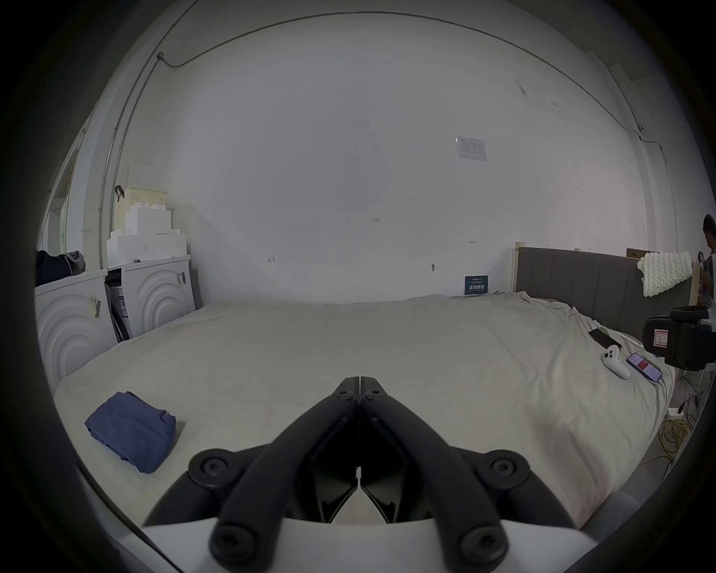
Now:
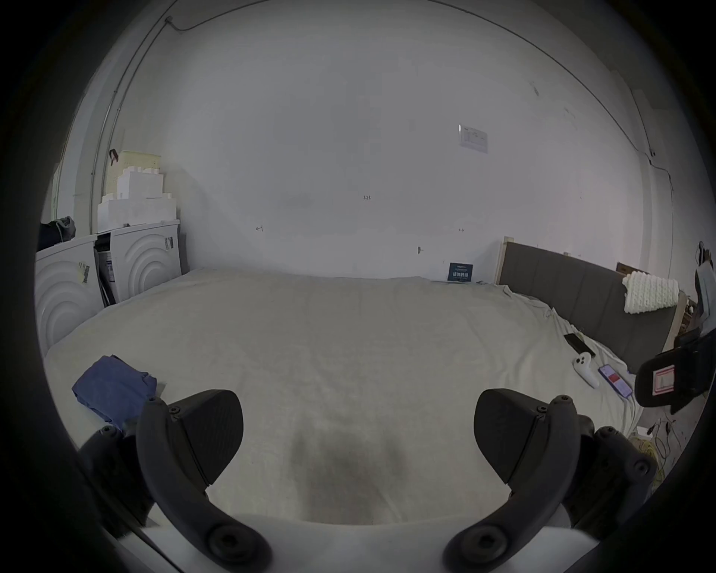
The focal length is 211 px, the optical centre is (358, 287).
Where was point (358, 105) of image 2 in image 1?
[356, 128]
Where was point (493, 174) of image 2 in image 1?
[496, 181]
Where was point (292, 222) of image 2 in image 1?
[304, 251]
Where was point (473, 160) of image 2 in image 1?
[474, 171]
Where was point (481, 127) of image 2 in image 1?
[478, 136]
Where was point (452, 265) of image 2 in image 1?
[467, 279]
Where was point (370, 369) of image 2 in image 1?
[401, 394]
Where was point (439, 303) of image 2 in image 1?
[460, 318]
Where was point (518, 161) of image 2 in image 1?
[517, 164]
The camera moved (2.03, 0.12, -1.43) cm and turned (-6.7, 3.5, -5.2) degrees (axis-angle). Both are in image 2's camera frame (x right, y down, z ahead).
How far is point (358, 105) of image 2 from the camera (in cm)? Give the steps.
Match in image 1: (356, 128)
Lens distortion: too large to triangulate
Depth by eye ≈ 95.9 cm
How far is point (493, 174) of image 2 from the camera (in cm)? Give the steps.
Match in image 1: (496, 181)
Lens distortion: too large to triangulate
Depth by eye ≈ 108.8 cm
